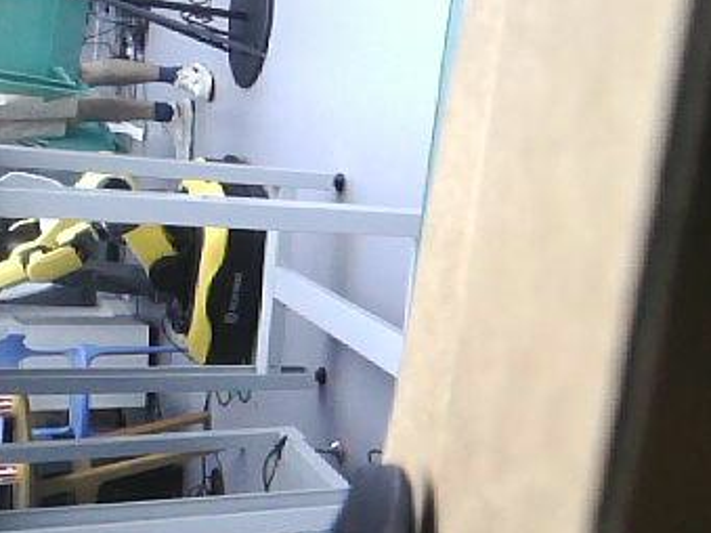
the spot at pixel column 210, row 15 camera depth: 340.0cm.
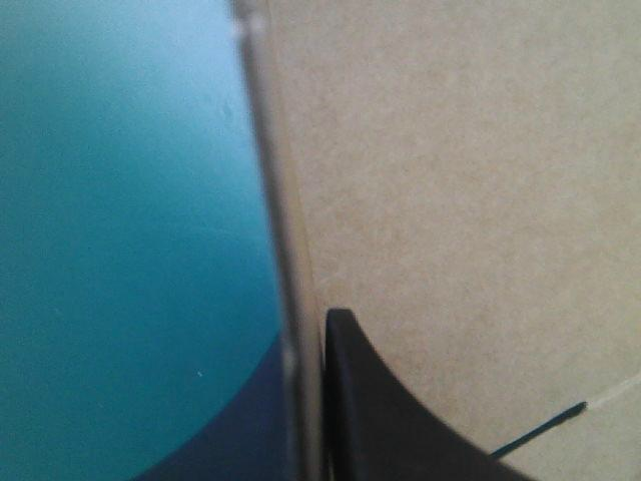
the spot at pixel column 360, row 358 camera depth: 9.2cm.
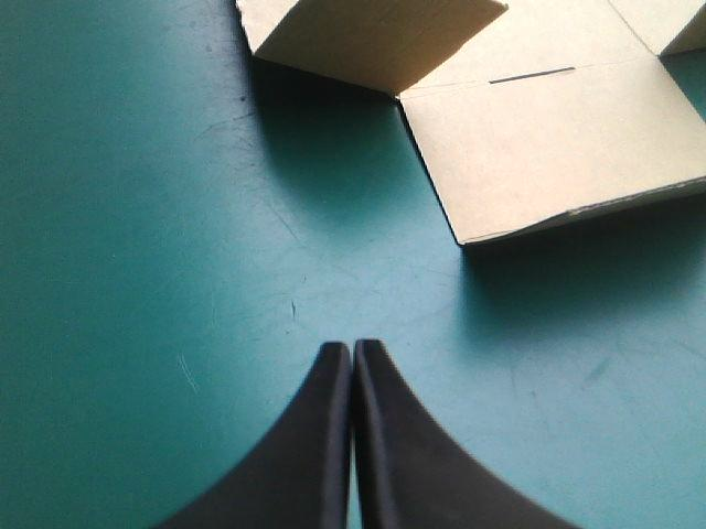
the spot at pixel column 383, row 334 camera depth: 25.6cm.
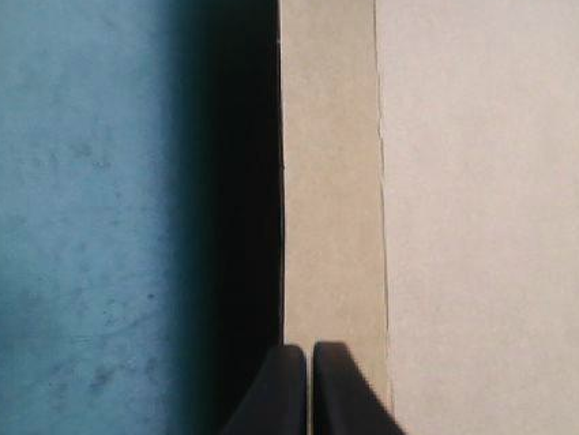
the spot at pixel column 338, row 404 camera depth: 9.4cm.
